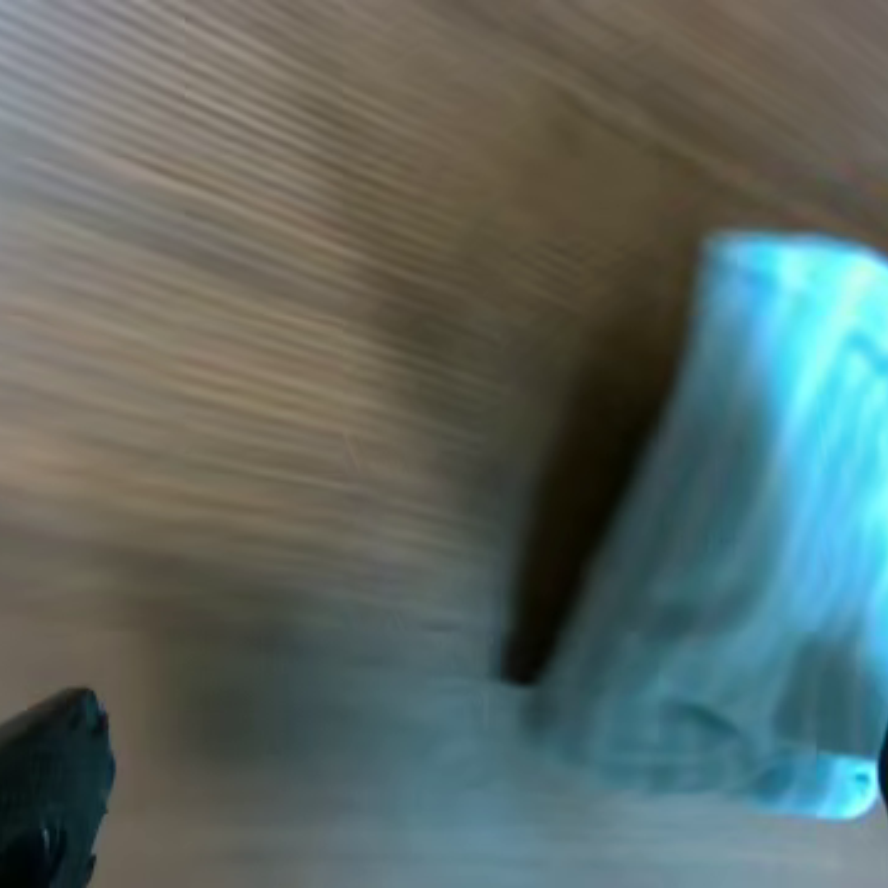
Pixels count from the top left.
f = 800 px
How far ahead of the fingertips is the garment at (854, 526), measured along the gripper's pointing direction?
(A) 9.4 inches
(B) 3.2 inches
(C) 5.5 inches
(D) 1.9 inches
B
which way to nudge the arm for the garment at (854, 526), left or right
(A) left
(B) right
B
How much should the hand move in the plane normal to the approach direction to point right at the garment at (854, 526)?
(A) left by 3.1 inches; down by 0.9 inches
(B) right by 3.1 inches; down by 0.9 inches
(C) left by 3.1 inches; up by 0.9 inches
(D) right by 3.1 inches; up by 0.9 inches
B
